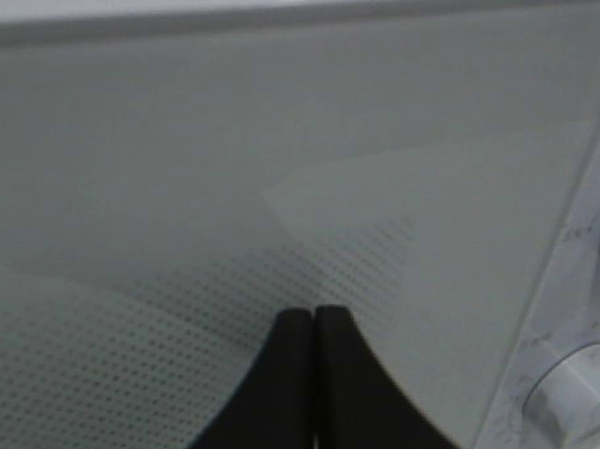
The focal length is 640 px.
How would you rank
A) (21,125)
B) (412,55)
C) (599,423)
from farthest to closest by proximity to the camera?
(599,423) > (412,55) > (21,125)

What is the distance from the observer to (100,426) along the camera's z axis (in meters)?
0.119

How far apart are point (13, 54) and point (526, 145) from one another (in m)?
0.097

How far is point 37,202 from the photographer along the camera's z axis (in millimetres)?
92

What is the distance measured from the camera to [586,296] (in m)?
0.192

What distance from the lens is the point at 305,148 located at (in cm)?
10.7

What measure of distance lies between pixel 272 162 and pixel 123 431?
59 mm

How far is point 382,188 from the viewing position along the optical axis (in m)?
0.120

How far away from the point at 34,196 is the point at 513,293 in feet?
0.381

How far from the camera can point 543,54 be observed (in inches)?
4.71

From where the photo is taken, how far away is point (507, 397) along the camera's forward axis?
0.208 meters

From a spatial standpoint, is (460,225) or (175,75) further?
(460,225)

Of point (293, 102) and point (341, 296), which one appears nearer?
point (293, 102)

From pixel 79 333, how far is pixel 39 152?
0.109 ft

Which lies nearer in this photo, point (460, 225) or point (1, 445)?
point (1, 445)

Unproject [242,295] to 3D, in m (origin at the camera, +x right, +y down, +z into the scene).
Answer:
(-0.010, 0.013, 0.118)

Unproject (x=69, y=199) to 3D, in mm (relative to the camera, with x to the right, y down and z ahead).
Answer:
(-33, -4, 93)

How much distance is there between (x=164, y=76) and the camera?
9.0 cm

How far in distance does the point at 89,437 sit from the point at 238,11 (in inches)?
3.17

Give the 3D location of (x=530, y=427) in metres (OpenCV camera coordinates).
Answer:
(0.080, 0.070, 0.226)

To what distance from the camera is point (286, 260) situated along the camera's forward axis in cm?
11.9

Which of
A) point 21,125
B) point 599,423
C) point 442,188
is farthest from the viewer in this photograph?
point 599,423

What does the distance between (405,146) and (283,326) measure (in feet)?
0.129
